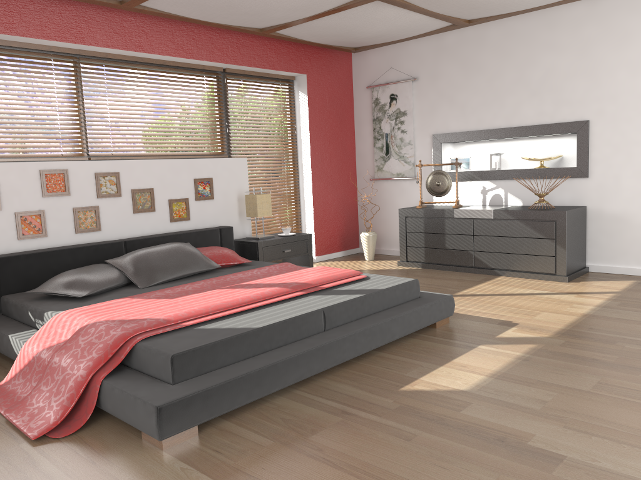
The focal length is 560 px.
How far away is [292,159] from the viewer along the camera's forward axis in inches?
246

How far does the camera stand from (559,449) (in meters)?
1.99

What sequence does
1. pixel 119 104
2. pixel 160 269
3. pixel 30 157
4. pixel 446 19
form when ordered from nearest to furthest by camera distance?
1. pixel 160 269
2. pixel 30 157
3. pixel 119 104
4. pixel 446 19

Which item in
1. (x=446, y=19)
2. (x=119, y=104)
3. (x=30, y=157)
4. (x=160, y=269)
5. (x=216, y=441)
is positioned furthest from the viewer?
(x=446, y=19)

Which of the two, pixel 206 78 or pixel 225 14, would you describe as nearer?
pixel 225 14

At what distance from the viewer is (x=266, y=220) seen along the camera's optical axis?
6046mm

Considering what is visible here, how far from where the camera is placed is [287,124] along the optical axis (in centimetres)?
618

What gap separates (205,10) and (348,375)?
314 cm

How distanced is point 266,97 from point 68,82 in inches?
81.4

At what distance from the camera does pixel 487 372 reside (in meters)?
2.76

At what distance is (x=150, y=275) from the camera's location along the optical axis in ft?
12.5

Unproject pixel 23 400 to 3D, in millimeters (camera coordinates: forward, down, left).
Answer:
(2545, 739, 1362)

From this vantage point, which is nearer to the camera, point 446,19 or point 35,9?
point 35,9

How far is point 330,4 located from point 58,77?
225cm

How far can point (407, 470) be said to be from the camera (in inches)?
74.8

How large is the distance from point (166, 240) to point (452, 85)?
3.34 meters

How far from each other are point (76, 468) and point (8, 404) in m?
0.82

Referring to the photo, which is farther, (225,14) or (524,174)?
(524,174)

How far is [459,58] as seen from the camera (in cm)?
572

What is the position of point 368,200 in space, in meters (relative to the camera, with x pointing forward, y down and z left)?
(6.17, -0.44, -0.53)

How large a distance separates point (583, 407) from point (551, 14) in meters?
4.02

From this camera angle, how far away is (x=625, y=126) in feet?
15.6

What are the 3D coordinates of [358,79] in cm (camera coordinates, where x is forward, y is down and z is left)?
(663, -192, -46)
